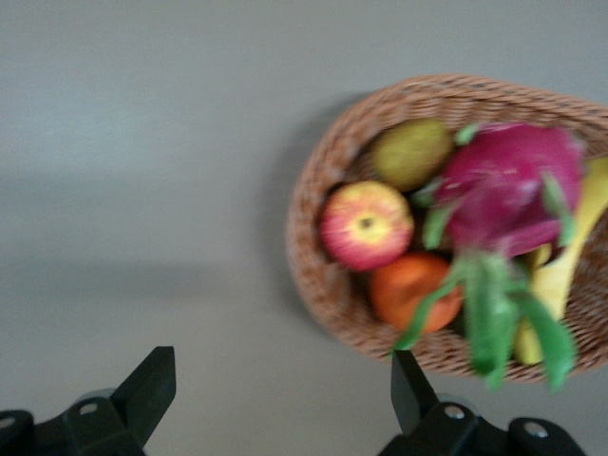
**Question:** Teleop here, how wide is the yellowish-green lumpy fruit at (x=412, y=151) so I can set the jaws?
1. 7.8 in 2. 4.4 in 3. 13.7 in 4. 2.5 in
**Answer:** 4

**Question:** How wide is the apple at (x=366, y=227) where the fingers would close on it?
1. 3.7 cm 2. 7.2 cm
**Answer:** 2

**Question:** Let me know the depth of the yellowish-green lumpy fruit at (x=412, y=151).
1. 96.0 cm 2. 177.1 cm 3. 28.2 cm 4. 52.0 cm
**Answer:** 3

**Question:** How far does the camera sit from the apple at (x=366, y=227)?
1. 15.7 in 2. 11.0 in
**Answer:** 2

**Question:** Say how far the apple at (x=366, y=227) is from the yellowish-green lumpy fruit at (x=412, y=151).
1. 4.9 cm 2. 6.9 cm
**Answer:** 2

